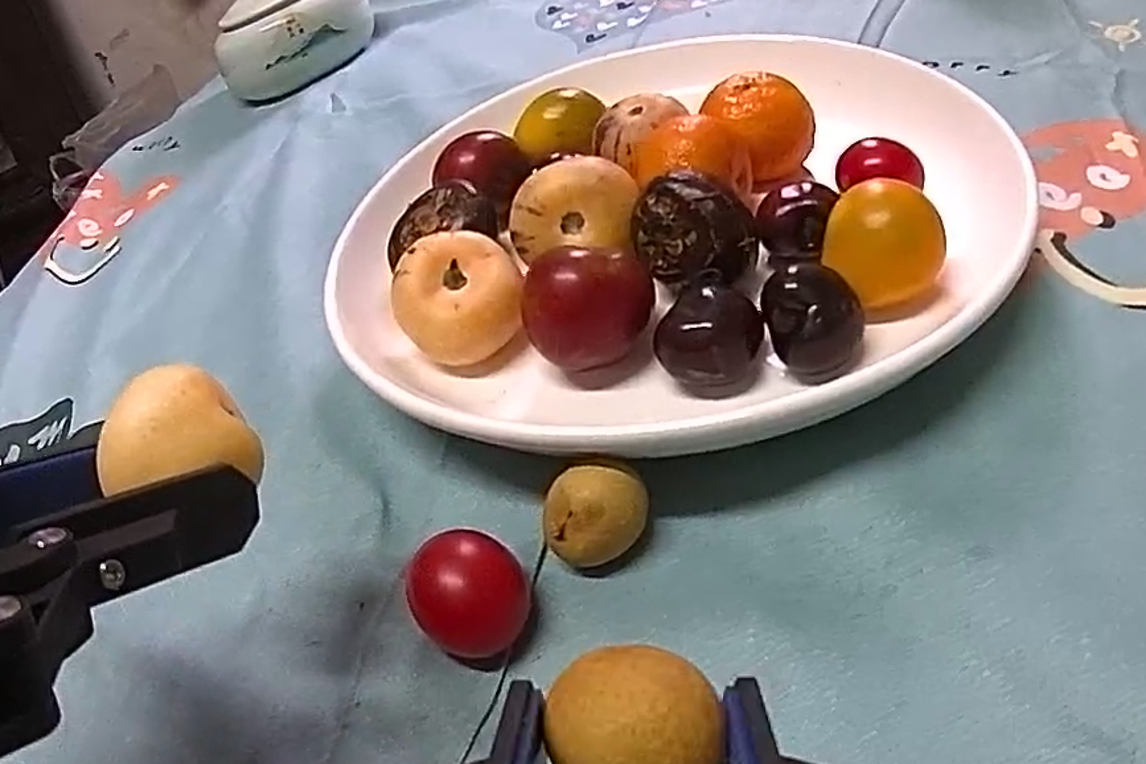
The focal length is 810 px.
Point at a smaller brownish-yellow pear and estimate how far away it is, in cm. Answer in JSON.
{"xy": [633, 728], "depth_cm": 10.7}
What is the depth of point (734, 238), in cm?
23.8
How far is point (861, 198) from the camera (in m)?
0.23
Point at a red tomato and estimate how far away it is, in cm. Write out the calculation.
Pixel: (468, 592)
Opposite edges: (415, 551), (523, 638)
Span in the image = √((523 − 415)² + (638 − 551)²) = 139 px
Real span ≈ 3.4 cm
Depth = focal length × real span / span in the image = 810 × 3.4 / 139 = 19.8 cm
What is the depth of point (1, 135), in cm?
117.6
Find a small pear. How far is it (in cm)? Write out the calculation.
Pixel: (598, 513)
Opposite edges: (596, 461), (596, 570)
Span in the image = 570 − 461 = 109 px
Real span ≈ 2.8 cm
Depth = focal length × real span / span in the image = 810 × 2.8 / 109 = 20.8 cm
